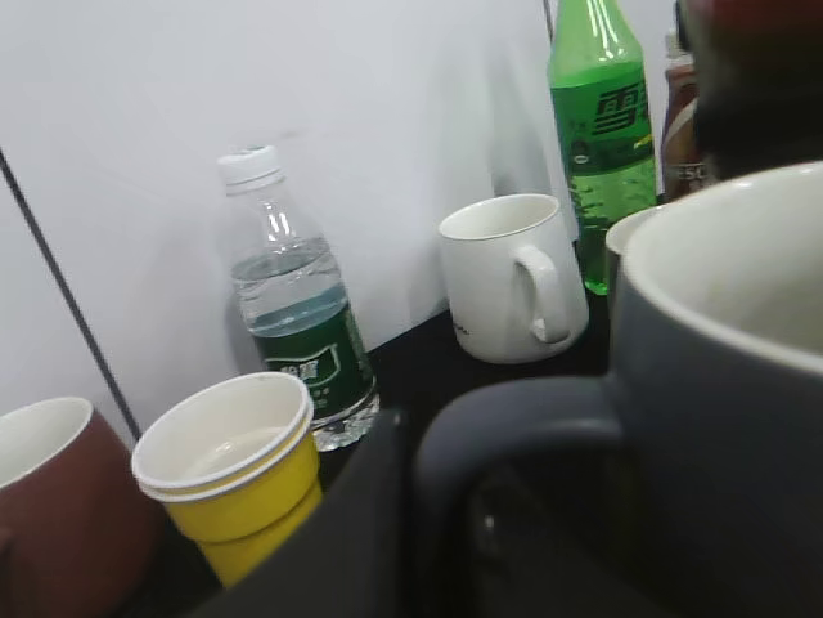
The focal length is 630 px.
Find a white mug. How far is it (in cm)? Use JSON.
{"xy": [509, 277], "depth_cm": 37.0}
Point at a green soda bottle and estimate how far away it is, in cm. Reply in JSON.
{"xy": [599, 122], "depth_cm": 39.2}
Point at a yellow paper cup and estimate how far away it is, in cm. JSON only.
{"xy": [238, 469], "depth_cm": 21.9}
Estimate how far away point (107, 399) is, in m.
0.366
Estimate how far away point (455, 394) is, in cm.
37.1
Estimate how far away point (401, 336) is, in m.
0.461
